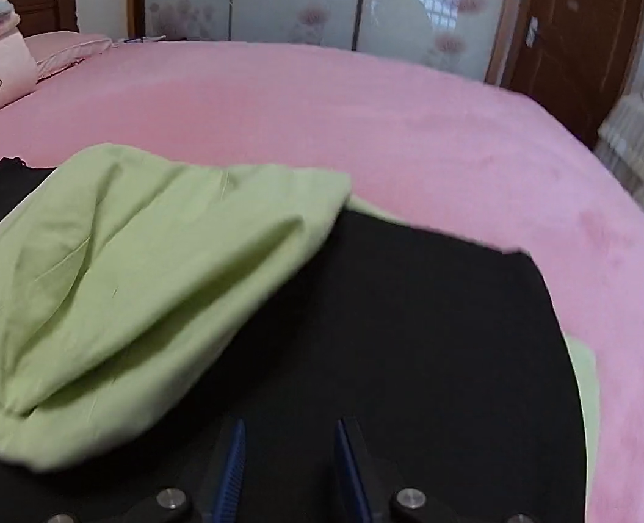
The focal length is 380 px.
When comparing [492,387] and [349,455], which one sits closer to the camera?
[349,455]

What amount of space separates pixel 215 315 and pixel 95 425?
6.1cm

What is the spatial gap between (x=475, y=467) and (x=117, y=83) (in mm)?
911

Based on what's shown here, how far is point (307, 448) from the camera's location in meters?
0.13

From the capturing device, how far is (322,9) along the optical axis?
1627 mm

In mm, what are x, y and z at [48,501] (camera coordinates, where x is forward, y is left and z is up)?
(96, 108, -90)

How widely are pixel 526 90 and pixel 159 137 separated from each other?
8.318ft

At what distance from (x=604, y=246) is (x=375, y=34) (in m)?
1.74

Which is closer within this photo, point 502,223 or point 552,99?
point 502,223

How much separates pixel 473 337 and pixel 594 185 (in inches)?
21.24

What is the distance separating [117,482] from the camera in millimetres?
110

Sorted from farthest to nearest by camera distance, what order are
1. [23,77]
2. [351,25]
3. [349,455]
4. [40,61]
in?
[351,25]
[40,61]
[23,77]
[349,455]

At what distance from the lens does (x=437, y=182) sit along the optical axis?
1.247 ft

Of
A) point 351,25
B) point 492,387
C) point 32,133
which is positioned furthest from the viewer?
point 351,25

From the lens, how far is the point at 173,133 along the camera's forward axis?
0.42 meters

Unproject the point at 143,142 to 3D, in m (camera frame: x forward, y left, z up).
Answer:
(0.402, 0.208, 0.152)

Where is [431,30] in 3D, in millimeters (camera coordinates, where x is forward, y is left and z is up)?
(1577, -564, 1183)

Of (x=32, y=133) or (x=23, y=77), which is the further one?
(x=23, y=77)

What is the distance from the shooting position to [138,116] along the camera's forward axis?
1.601 ft

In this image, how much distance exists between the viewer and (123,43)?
128.6 cm

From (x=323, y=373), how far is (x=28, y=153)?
1.690 ft

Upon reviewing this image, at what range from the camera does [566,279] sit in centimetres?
28.5

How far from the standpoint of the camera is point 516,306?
215mm
